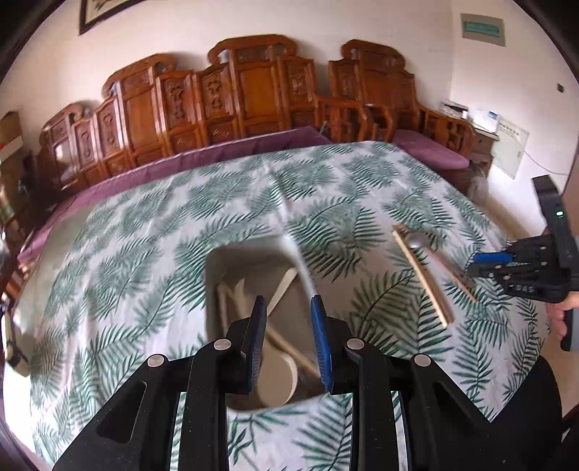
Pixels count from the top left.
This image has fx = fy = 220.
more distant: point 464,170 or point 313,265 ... Point 464,170
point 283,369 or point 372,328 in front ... Point 283,369
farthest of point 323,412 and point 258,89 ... Point 258,89
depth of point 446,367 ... 20 centimetres
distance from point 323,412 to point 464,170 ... 138 centimetres
